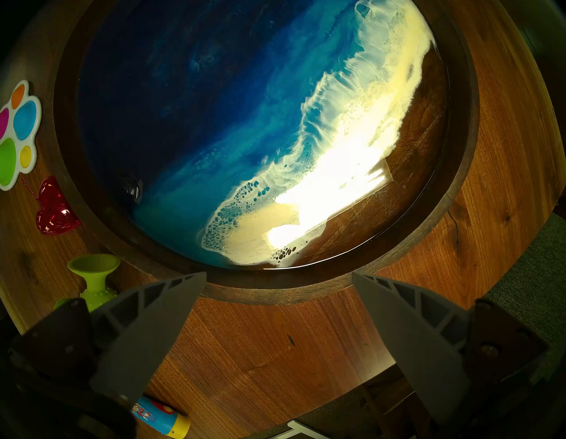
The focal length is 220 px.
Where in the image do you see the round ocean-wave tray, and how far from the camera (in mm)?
(275,291), 185 mm

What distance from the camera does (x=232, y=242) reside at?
21.0 cm

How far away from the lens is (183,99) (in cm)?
18.4

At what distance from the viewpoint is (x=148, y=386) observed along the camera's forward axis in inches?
9.43

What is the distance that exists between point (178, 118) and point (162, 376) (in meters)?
0.304

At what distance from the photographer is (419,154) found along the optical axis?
21.5 centimetres

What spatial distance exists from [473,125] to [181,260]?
0.320 meters

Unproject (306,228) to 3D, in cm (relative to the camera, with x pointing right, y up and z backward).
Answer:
(2.7, -1.1, -21.5)

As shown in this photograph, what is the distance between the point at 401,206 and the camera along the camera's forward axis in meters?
0.222

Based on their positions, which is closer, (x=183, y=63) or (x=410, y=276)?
(x=183, y=63)

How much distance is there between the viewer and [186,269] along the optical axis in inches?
7.26

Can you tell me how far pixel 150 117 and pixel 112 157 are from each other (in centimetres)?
5.3

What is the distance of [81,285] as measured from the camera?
0.692 feet

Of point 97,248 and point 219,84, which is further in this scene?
point 97,248

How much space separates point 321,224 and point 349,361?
0.196 metres

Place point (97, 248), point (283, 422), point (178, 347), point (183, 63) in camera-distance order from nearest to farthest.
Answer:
1. point (183, 63)
2. point (97, 248)
3. point (178, 347)
4. point (283, 422)

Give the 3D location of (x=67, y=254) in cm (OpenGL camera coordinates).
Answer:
(-24.1, -4.1, -20.4)

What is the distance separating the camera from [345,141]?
0.674ft
